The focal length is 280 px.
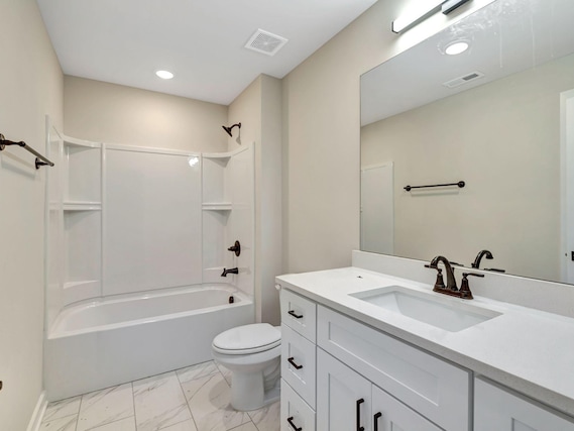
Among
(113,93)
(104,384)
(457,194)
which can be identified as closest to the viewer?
(457,194)

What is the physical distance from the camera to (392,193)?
159cm

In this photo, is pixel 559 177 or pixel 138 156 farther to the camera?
pixel 138 156

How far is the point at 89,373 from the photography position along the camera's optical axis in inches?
78.4

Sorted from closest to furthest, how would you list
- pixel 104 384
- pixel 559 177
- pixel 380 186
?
pixel 559 177
pixel 380 186
pixel 104 384

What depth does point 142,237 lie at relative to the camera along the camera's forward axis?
2811 mm

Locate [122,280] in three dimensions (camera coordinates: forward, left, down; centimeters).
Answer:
(271, 163, 64)

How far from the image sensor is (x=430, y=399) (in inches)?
29.4

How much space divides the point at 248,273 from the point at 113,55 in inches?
84.9

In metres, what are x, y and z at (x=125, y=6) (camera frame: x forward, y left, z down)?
(1.67, 0.98, -1.27)

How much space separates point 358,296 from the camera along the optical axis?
1213mm

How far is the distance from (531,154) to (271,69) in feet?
6.57

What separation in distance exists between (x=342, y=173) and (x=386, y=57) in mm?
715

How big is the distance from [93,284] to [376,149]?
2.75 meters

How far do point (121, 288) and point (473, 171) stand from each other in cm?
300

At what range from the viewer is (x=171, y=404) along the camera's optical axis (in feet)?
6.10

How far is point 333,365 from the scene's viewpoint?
42.3 inches

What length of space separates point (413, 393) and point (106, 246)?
2.80 m

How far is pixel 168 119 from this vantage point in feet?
9.65

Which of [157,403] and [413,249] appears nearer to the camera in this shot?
[413,249]

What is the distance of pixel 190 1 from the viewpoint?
163 cm

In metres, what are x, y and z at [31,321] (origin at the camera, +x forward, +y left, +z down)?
(1.61, 1.50, 0.62)

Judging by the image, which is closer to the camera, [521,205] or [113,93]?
[521,205]
